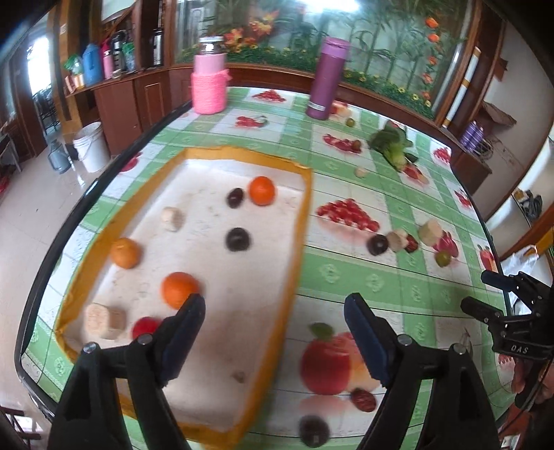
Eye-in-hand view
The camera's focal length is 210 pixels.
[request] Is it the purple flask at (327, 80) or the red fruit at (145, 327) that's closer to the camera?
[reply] red fruit
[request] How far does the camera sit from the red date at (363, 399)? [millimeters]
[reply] 144
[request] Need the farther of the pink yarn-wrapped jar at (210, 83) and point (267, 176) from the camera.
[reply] pink yarn-wrapped jar at (210, 83)
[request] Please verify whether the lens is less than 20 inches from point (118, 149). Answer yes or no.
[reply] No
